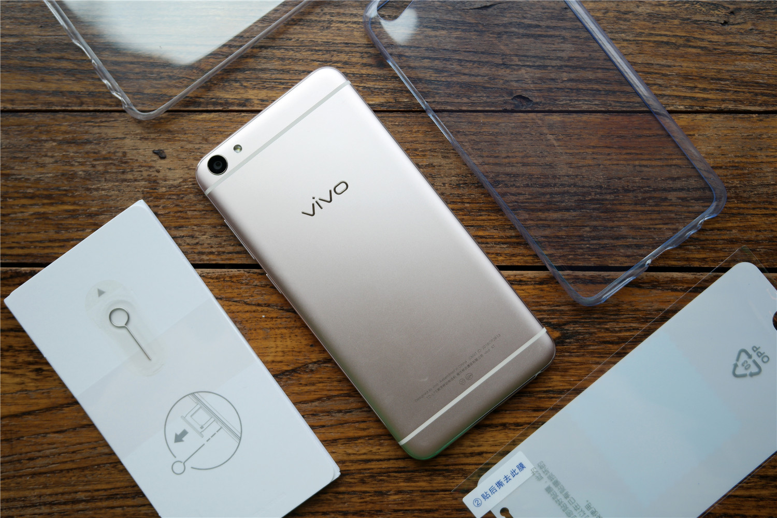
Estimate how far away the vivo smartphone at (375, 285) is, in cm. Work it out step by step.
Opposite edges: (259, 113), (493, 409)
Real span across the line of sight: about 14.7 cm
Span in the image = sqrt((493 - 259)^2 + (409 - 113)^2) = 377 px
Focal length: about 780 px
Distance from the camera = focal length * real span / span in the image = 780 * 14.7 / 377 = 30.4 cm
